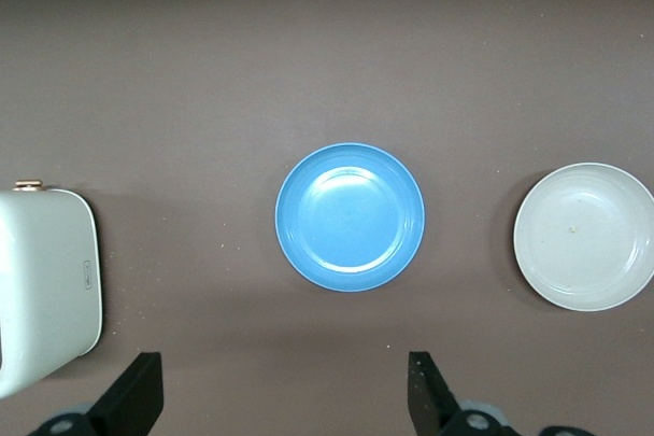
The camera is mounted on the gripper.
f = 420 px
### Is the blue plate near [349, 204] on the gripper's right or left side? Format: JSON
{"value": "right"}

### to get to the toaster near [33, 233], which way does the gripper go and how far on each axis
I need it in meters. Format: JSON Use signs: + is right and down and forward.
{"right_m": -0.296, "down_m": -0.004, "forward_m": 0.289}

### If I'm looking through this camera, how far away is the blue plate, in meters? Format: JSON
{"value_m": 0.569}

